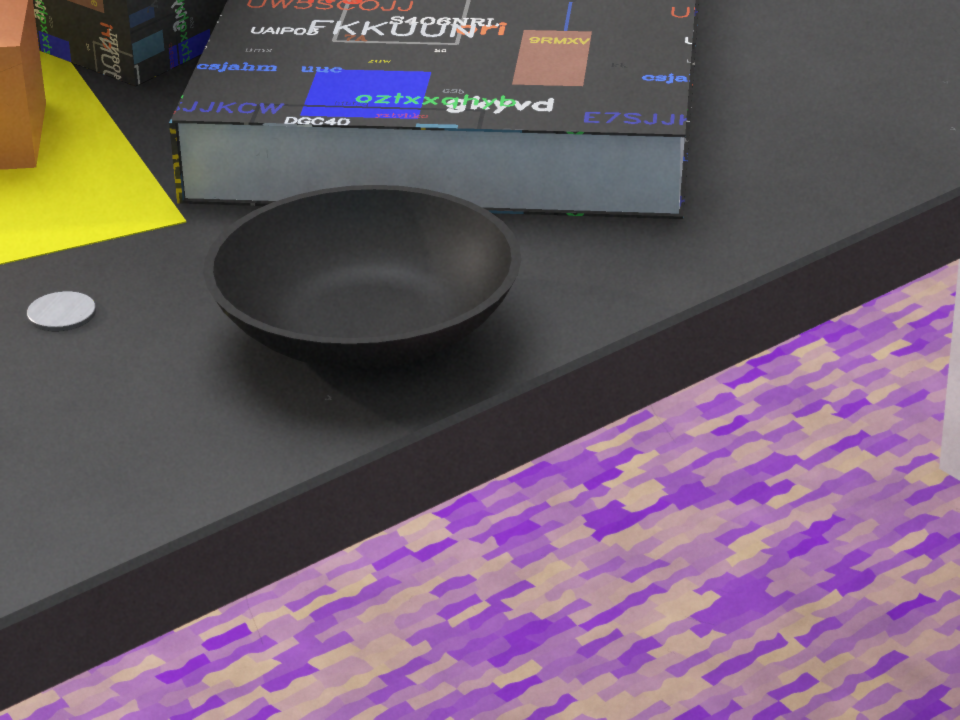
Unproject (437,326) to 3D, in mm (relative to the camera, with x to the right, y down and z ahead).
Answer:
(-12, -10, 699)

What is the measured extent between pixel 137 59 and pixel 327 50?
85 mm

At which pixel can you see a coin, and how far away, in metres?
(61, 311), 0.754 metres

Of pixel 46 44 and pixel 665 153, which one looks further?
pixel 46 44

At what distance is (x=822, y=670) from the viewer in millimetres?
1680

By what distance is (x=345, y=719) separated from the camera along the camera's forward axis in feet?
5.404

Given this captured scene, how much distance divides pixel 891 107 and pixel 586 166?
0.446 ft

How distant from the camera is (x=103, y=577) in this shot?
64.3 cm

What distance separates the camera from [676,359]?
75.5 cm

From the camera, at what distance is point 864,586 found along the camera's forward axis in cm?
175.9

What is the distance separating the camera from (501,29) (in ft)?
2.807

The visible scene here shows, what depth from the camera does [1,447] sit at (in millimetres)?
695

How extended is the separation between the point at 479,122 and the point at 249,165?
0.080 m

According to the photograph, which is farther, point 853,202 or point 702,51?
point 702,51

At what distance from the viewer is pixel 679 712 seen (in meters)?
1.645

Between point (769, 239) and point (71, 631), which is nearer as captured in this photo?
point (71, 631)

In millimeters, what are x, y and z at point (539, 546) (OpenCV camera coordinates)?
(45, 140, 1809)

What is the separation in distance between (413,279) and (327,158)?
0.067m
